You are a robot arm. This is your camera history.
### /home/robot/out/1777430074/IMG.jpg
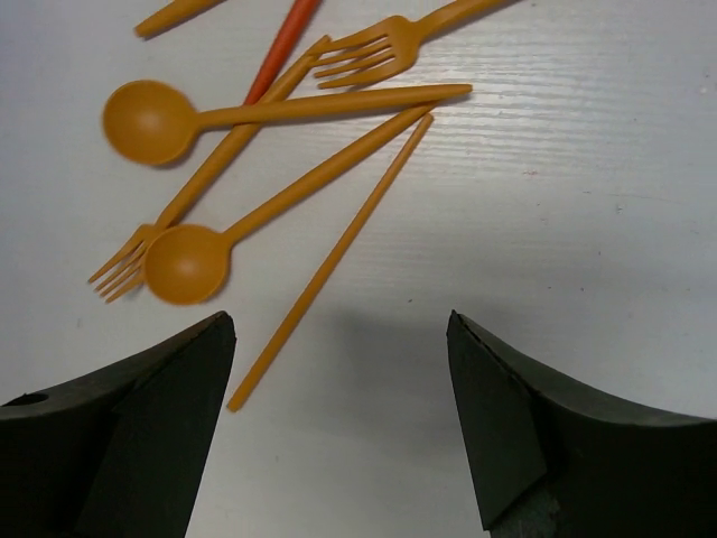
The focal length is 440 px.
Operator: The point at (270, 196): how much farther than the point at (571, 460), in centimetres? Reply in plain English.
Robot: 15.7 cm more distance.
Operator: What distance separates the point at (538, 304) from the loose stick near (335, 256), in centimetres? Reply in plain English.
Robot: Roughly 9.9 cm.
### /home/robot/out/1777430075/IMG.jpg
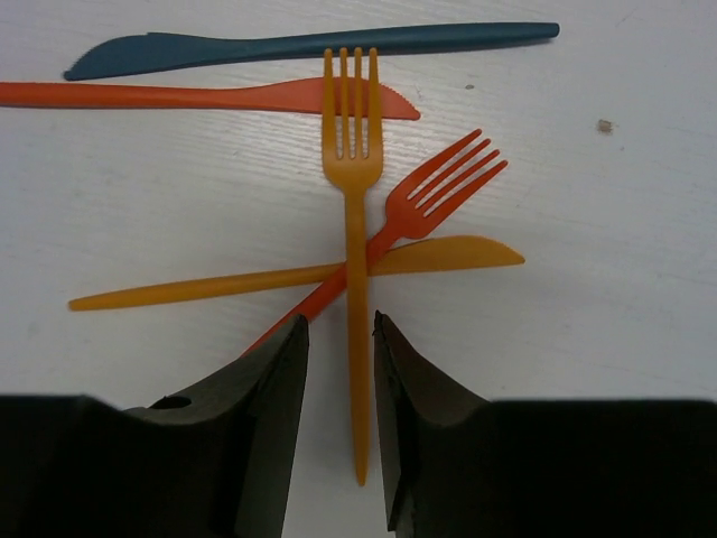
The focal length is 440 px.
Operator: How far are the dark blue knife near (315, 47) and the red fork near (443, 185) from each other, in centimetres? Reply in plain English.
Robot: About 7.2 cm apart.
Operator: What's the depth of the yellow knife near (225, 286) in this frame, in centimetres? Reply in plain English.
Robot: It's about 18.1 cm away.
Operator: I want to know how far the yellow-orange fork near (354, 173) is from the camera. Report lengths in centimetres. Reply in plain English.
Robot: 16.8 cm from the camera.
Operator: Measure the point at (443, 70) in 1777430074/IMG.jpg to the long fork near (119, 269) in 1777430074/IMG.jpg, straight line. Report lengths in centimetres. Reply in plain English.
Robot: Around 19.8 cm, point to point.
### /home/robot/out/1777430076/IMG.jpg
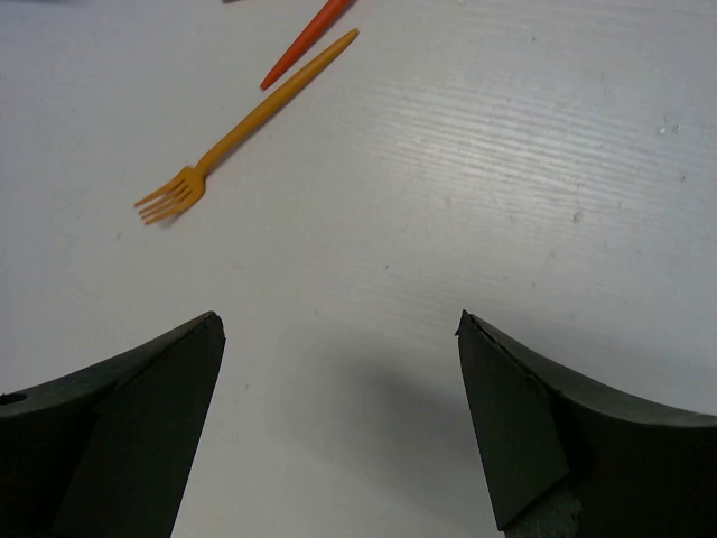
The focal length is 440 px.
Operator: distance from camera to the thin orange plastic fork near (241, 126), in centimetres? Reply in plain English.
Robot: Somewhere near 26.6 cm.
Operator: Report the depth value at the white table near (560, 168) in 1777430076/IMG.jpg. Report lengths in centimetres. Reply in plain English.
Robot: 21.6 cm, roughly.
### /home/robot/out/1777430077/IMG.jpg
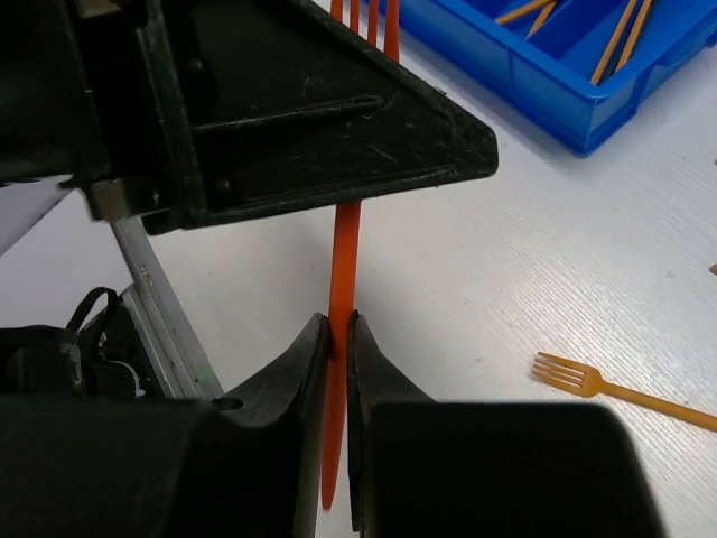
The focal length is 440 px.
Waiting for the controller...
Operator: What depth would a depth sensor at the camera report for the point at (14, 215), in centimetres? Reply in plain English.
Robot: 55.6 cm from the camera.
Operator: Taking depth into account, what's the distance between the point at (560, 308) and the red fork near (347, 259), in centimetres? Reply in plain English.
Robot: I'd say 25.4 cm.
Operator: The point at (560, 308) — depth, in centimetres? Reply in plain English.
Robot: 33.4 cm or so.
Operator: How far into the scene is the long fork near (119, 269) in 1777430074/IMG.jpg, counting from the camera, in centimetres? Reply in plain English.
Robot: Roughly 24.2 cm from the viewpoint.
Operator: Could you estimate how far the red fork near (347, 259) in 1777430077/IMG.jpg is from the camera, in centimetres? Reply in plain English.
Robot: Approximately 13.8 cm.
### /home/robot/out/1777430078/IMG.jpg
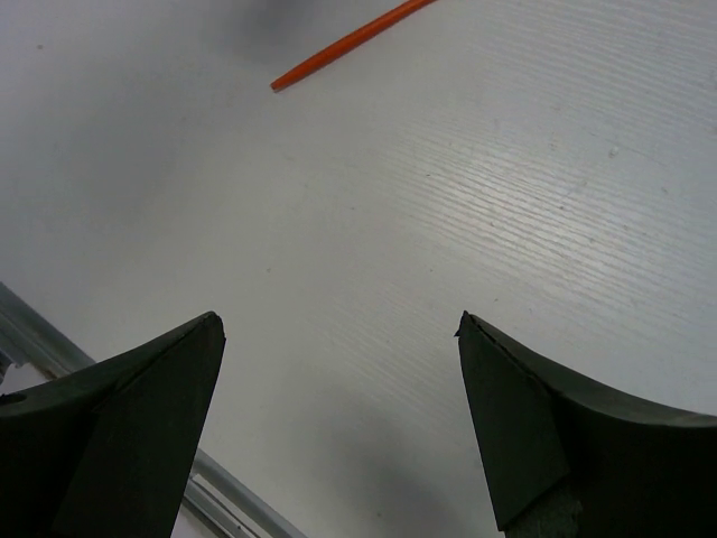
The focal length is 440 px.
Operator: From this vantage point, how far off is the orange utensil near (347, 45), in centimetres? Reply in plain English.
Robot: Looks like 29.4 cm.
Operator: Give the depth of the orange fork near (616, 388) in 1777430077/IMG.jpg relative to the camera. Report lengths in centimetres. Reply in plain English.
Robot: The depth is 30.4 cm.
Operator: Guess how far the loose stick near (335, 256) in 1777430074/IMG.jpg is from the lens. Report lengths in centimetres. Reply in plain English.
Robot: The camera is 21.8 cm from the loose stick near (335, 256) in 1777430074/IMG.jpg.
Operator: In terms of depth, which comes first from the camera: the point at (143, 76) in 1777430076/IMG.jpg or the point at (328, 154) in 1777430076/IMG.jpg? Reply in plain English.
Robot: The nearer one is the point at (328, 154) in 1777430076/IMG.jpg.
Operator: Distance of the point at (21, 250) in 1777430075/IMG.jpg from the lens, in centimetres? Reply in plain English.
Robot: Roughly 18.1 cm.
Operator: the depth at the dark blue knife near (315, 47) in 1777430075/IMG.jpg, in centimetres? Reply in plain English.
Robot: I'd say 16.5 cm.
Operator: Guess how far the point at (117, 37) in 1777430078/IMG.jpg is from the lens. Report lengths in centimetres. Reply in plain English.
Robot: Roughly 37.4 cm.
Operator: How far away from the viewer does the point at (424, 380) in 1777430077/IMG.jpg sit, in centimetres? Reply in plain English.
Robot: Its depth is about 35.4 cm.
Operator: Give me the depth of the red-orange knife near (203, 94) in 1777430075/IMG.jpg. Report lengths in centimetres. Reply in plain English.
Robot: Estimated at 16.8 cm.
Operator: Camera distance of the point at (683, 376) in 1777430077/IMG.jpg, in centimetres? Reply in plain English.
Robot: It's roughly 29.6 cm from the lens.
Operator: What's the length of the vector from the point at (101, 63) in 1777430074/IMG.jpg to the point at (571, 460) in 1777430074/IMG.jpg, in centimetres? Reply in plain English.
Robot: It's about 26.9 cm.
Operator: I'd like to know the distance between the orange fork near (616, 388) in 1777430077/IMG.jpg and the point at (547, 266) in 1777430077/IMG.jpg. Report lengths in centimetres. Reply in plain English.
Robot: Approximately 10.1 cm.
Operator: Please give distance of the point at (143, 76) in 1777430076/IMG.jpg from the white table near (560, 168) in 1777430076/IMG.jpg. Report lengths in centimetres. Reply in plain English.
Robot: 27.2 cm
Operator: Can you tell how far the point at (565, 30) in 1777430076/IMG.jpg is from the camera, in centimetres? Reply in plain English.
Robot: Looks like 21.1 cm.
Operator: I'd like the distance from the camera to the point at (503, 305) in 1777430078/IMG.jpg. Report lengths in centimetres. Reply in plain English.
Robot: Approximately 24.5 cm.
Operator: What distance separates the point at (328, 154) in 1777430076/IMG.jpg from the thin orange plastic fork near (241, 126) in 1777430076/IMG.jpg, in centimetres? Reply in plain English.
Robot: 5.9 cm or so.
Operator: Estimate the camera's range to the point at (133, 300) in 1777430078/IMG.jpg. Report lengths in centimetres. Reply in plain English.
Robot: It's about 33.8 cm away.
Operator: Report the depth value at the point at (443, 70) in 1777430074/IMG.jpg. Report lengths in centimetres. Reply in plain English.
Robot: The camera is 19.2 cm from the point at (443, 70) in 1777430074/IMG.jpg.
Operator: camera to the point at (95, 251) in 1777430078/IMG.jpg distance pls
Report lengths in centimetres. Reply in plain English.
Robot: 35.7 cm.
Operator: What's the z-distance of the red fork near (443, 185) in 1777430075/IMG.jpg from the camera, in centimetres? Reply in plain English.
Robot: Maybe 17.5 cm.
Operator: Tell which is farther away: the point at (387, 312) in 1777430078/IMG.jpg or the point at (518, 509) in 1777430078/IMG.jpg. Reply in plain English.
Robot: I think the point at (387, 312) in 1777430078/IMG.jpg.
